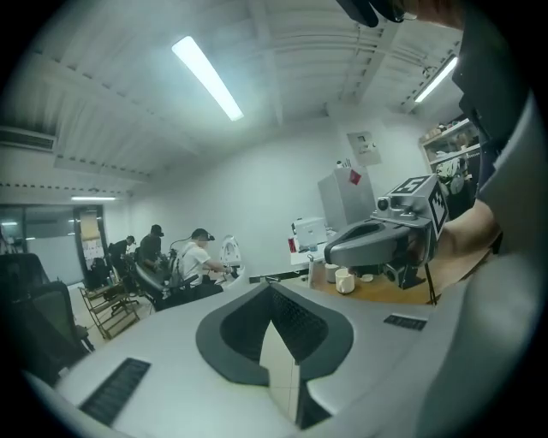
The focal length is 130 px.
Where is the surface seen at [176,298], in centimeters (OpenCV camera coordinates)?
(-100.4, 91.3, 106.5)

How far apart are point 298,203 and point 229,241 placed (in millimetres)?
1275

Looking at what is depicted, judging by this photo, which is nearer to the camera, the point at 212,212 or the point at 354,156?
the point at 354,156

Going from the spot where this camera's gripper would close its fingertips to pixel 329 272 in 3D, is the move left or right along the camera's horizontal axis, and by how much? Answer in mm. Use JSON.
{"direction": "right", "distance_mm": 303}

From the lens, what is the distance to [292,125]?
2.093 metres

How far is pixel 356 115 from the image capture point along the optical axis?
5.537 feet

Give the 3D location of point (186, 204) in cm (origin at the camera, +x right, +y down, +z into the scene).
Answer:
(-177.7, -21.1, 246.2)

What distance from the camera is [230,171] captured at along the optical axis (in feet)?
7.475

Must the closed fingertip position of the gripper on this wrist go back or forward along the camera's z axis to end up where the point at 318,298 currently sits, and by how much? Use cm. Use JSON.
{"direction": "back", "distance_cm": 4.0}

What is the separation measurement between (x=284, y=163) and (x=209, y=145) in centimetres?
164.8

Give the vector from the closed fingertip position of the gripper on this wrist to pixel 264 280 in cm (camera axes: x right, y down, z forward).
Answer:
(-11.0, 113.3, 204.0)

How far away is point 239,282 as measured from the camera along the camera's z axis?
169.8cm

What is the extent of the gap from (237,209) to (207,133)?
1.574 meters

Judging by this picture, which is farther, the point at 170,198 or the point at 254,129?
the point at 170,198

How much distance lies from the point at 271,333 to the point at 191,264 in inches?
44.92

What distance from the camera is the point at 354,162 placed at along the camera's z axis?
1728 millimetres

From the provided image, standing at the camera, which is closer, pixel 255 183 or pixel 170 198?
pixel 255 183

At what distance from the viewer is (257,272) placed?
2.202 m

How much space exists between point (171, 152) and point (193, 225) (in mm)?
1658

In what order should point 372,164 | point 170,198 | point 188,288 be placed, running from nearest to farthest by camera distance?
point 188,288, point 372,164, point 170,198

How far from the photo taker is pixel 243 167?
2235 mm

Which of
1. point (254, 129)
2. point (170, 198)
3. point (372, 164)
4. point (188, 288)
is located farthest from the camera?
point (170, 198)

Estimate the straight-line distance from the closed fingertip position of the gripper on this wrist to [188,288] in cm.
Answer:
154.7

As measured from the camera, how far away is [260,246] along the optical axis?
7.172ft

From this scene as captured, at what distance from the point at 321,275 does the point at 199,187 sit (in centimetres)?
258.0

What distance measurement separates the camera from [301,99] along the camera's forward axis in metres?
1.721

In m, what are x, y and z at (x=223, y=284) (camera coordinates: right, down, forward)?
(-0.667, 1.027, 1.678)
